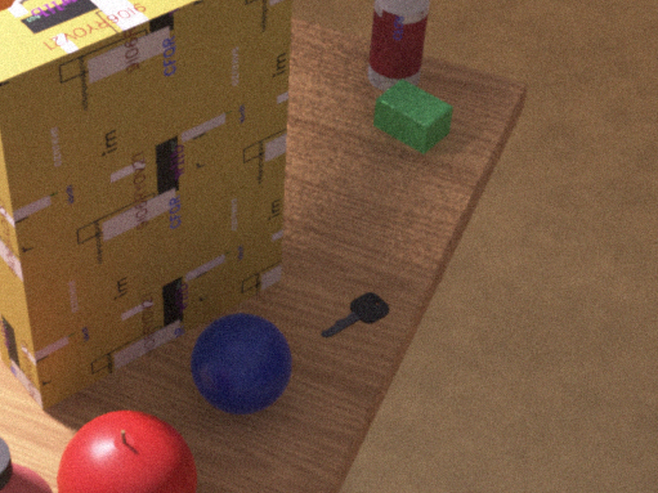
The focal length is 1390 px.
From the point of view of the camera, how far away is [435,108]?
110.7cm

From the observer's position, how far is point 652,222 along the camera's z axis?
2.010 m

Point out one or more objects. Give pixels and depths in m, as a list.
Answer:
- block [412,116]: 1.099 m
- box [128,153]: 0.817 m
- key [361,312]: 0.988 m

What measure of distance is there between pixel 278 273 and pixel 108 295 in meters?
0.156

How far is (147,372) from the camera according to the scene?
0.942 meters

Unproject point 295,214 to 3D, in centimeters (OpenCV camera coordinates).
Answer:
(-2.6, -2.5, 105.8)

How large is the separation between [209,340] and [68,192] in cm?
14.6

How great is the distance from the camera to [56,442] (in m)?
0.898

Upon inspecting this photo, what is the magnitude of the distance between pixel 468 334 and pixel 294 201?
0.815m

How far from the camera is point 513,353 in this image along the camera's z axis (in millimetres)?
1821

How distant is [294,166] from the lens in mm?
1095

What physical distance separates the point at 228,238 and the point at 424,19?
0.298 m

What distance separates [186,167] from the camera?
86.0cm

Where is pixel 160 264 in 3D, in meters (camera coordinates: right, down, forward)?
(-0.110, 0.012, 0.902)

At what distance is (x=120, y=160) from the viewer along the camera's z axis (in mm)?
816
